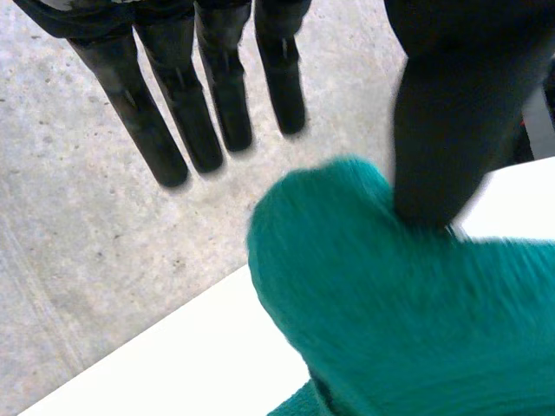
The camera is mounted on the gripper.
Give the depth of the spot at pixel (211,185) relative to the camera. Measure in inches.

Estimated at 28.0 in.

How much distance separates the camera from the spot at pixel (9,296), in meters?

0.482 m from the camera.

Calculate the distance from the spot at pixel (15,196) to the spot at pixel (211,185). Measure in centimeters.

roughly 32.9 cm

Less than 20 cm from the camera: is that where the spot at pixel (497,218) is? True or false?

false

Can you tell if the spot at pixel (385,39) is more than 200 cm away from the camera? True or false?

false

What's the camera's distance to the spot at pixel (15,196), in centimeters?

It's roughly 50.3 cm from the lens.

